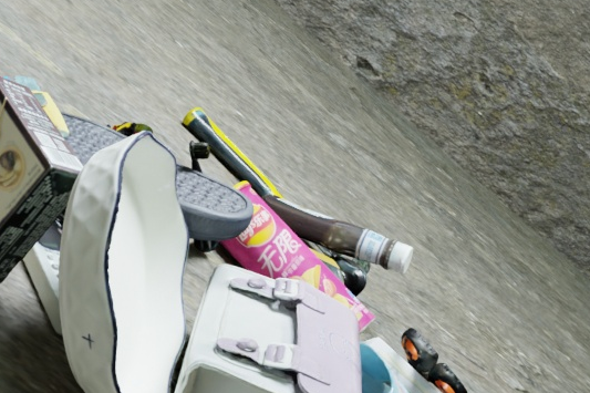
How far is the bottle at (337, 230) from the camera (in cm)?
125.2
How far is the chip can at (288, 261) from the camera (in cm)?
111.1
